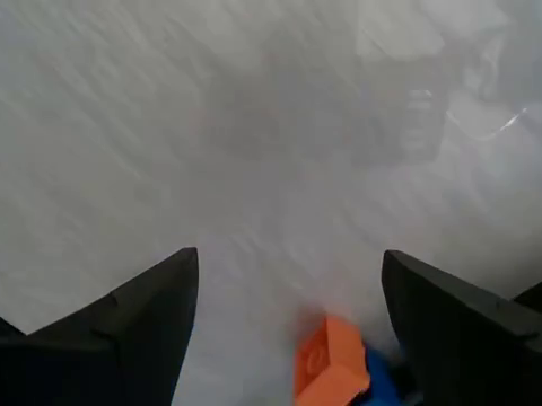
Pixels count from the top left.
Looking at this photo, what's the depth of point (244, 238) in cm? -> 17.1 cm
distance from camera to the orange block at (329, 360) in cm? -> 15.7 cm
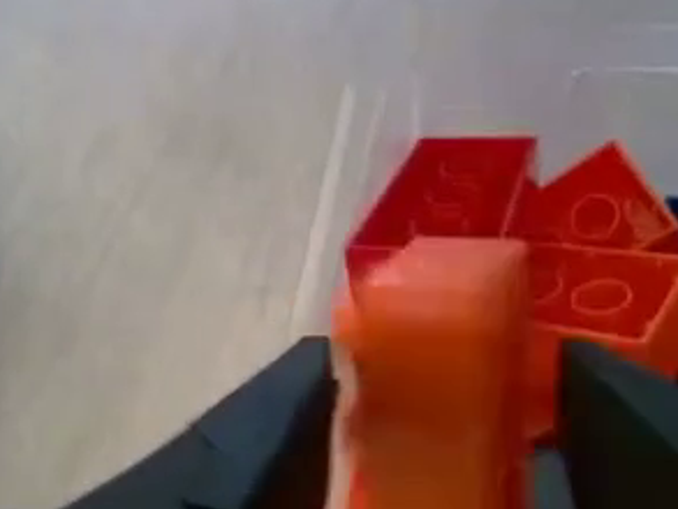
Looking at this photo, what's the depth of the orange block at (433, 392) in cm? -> 9.8 cm
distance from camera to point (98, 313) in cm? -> 26.5 cm
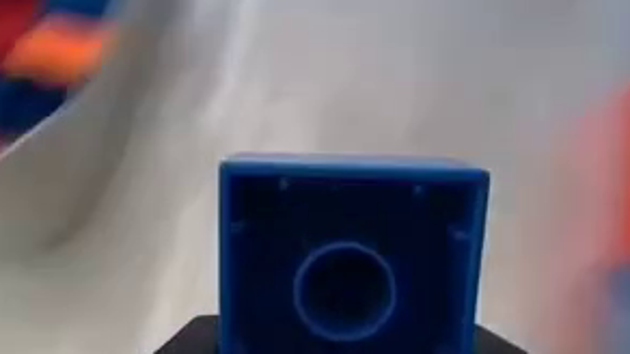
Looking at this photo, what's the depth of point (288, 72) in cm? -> 31.9 cm
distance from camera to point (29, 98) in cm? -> 27.2 cm
